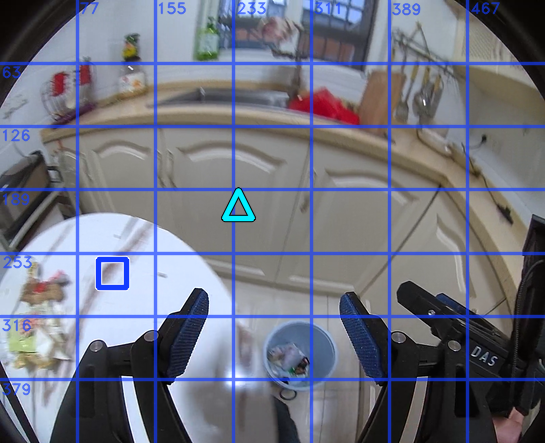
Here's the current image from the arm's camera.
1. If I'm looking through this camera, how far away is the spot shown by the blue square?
24.6cm
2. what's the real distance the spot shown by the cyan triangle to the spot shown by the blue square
50.2cm
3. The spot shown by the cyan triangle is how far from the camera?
70.6cm
